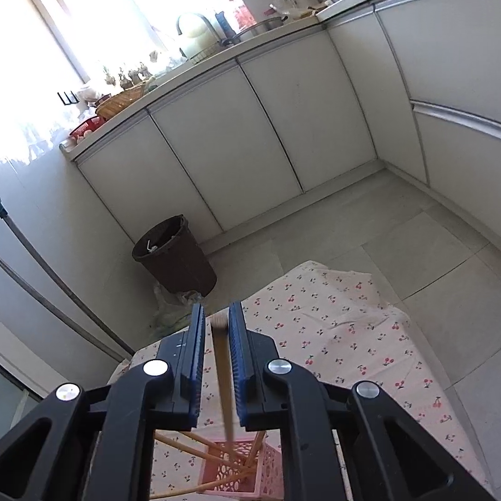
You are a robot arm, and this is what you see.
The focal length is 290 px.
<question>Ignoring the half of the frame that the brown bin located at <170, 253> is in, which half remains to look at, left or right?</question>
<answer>right</answer>
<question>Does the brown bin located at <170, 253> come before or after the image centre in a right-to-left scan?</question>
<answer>after</answer>
